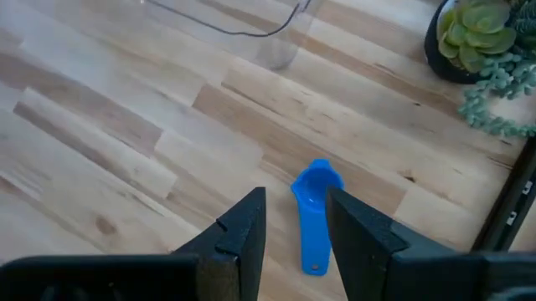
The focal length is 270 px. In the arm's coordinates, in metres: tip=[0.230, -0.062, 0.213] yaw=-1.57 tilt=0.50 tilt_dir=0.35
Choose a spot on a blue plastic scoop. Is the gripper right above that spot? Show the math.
Blue plastic scoop: at (319, 178)
Spot straight below the gripper: (315, 187)
Gap right in the picture ~ 0.005 m
Gap up in the picture ~ 0.011 m
Picture right, in the arm's axes = (cos(yaw), sin(yaw)) = (cos(-1.57), sin(-1.57)) = (0.001, -1.000)
Picture up, in the arm's axes = (-sin(yaw), cos(yaw)) = (1.000, 0.001)
Move = gap right * picture right + gap up * picture up = 0.005 * (0.001, -1.000) + 0.011 * (1.000, 0.001) = (0.011, -0.005) m
Target = tip + move = (0.230, -0.062) + (0.011, -0.005) = (0.241, -0.067) m
Distance to move = sqrt(0.011**2 + (-0.005)**2) = 0.012 m
Lined up (within 0.02 m)? 0.012 < 0.02, so yes
